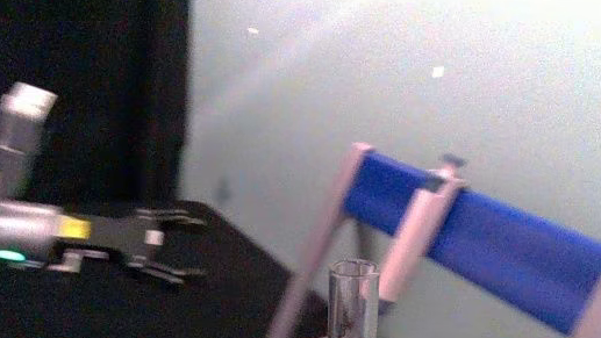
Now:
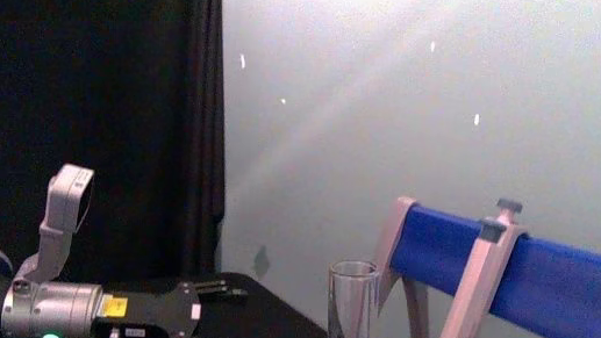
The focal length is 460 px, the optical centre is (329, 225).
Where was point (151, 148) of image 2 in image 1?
[111, 66]
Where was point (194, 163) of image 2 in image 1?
[156, 86]
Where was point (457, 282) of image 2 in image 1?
[401, 226]
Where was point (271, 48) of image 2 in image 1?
out of view
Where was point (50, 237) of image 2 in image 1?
[10, 157]
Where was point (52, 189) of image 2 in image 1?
[10, 109]
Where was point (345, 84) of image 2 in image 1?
[316, 19]
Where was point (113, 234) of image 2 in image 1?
[69, 153]
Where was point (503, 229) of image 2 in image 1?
[447, 182]
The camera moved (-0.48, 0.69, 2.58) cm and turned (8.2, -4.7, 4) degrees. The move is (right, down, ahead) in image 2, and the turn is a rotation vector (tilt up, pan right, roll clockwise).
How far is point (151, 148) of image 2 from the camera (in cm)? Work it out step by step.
Match in image 1: (111, 66)
Lens distortion: small
Without the rotation = (111, 66) rotated by (-8.2, 4.7, -4) degrees = (155, 154)
Parallax in y = 154 - 148 = 6 px, too small to triangulate
Depth by eye ≈ 101.2 cm
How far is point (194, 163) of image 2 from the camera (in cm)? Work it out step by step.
Match in image 1: (156, 86)
Lens distortion: small
Without the rotation = (156, 86) rotated by (-8.2, 4.7, -4) degrees = (196, 168)
Parallax in y = 168 - 163 = 5 px, too small to triangulate
Depth by eye ≈ 104.2 cm
